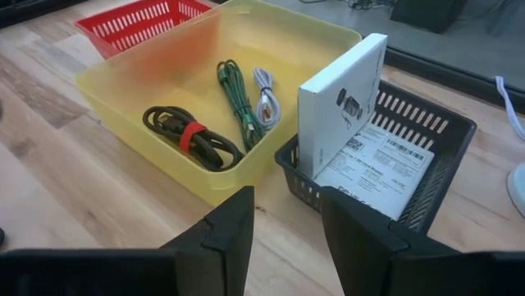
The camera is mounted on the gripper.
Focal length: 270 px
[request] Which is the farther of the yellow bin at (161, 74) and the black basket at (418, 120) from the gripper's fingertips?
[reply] The yellow bin.
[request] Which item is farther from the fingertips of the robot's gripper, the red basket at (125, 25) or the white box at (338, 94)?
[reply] The red basket.
